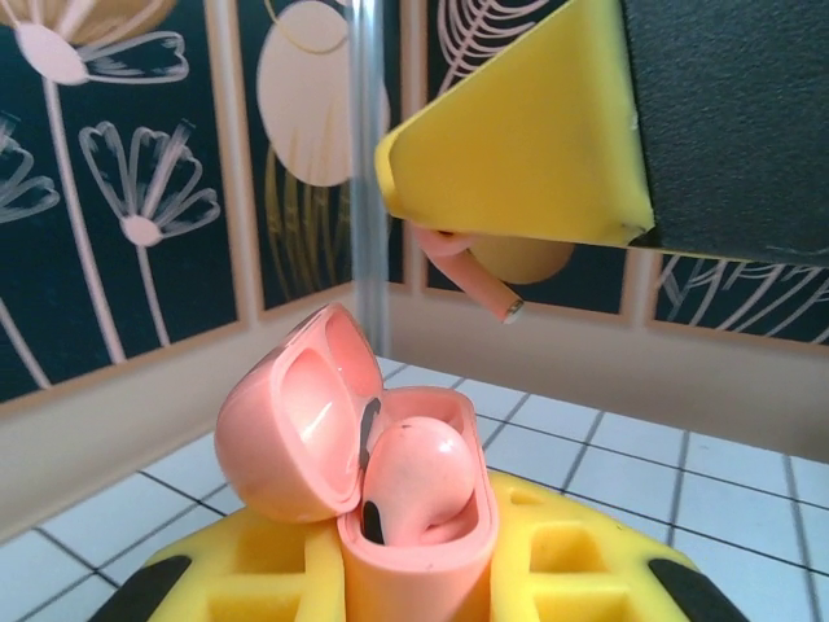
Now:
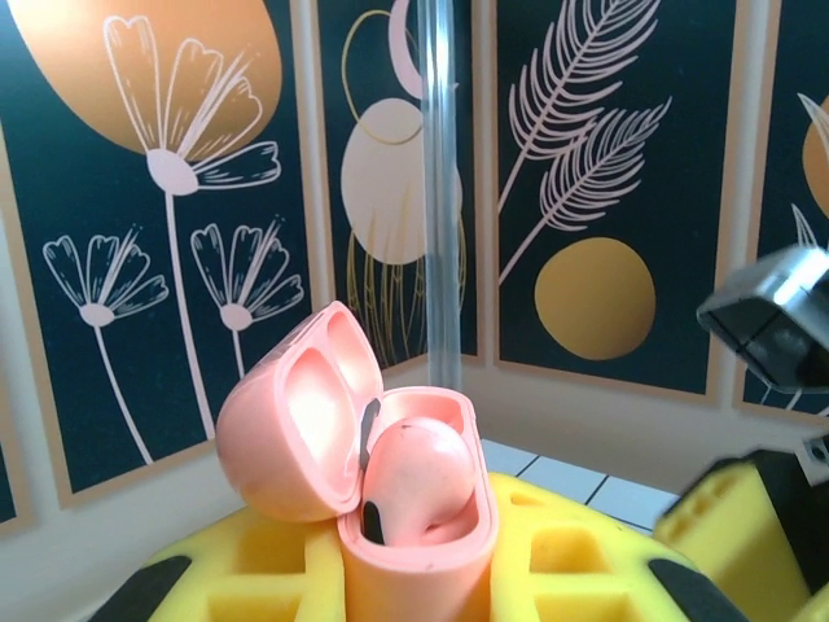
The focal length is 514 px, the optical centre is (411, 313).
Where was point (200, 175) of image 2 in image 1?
[89, 63]
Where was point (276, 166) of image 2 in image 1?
[181, 63]
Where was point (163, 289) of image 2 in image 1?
[50, 194]
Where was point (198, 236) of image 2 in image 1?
[92, 135]
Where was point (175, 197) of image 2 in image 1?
[59, 86]
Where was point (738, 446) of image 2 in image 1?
[649, 362]
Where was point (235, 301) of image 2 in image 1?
[139, 213]
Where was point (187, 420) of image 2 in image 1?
[88, 341]
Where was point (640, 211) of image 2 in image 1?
hidden
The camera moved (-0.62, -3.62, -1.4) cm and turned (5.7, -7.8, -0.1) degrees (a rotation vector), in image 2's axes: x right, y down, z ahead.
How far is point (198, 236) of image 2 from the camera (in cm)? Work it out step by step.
Match in image 1: (92, 135)
Lens distortion: small
With the camera's turn undone = (92, 135) rotated by (-5.7, 7.8, 0.1) degrees = (189, 200)
Shift in y = 200 - 236 = -36 px
Pixels from centre = 200 - 313 = -113 px
Depth = (focal length · move down - pixels from centre · move ahead) / shift = (514 · (-3.62) - (-113) · (-1.4)) / (-36) = (-1860.68 - 158.2) / (-36) = -2018.88 / (-36) = 56.1 cm
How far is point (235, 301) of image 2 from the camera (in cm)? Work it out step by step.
Match in image 1: (139, 213)
Lens distortion: small
With the camera's turn undone = (139, 213) rotated by (-5.7, 7.8, 0.1) degrees = (226, 269)
Shift in y = 269 - 301 = -32 px
Pixels from centre = 269 - 313 = -44 px
Depth = (focal length · move down - pixels from centre · move ahead) / shift = (514 · (-3.62) - (-44) · (-1.4)) / (-32) = (-1860.68 - 61.6) / (-32) = -1922.28 / (-32) = 60.1 cm
